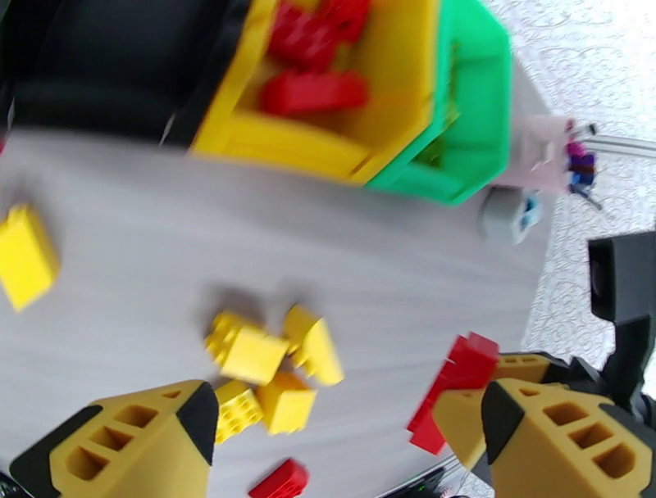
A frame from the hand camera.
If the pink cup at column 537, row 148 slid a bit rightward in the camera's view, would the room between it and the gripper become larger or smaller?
Larger
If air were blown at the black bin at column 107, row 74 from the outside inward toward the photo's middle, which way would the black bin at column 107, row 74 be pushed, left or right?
Right
